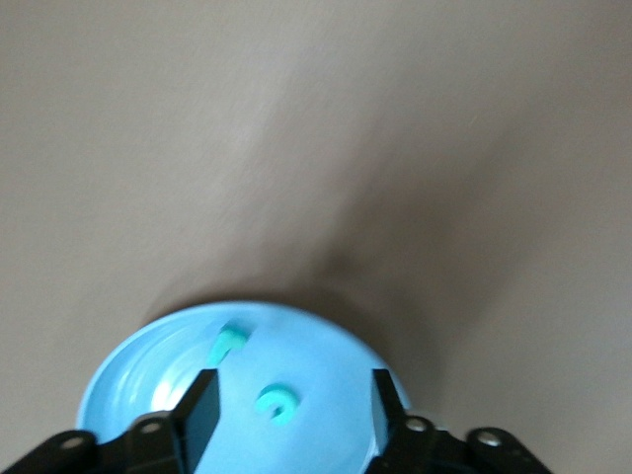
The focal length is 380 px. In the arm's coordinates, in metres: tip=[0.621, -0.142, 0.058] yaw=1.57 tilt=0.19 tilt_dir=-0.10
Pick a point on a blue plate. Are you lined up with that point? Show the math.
Blue plate: at (326, 346)
Where the gripper would land: (302, 327)
Error right in the image ~ 0.013 m
Error up in the image ~ -0.014 m
Image right, in the arm's axes = (cos(yaw), sin(yaw)) = (cos(1.57), sin(1.57)) = (0.001, 1.000)
Image up, in the arm's axes = (-sin(yaw), cos(yaw)) = (-1.000, 0.001)
Move = error right * image right + error up * image up = 0.013 * (0.001, 1.000) + (-0.014) * (-1.000, 0.001) = (0.014, 0.013) m
New position = tip + move = (0.621, -0.142) + (0.014, 0.013) = (0.635, -0.129) m
Length of the move = sqrt(0.014**2 + 0.013**2) = 0.019 m
Lined up (within 0.02 m)? 0.019 < 0.02, so yes
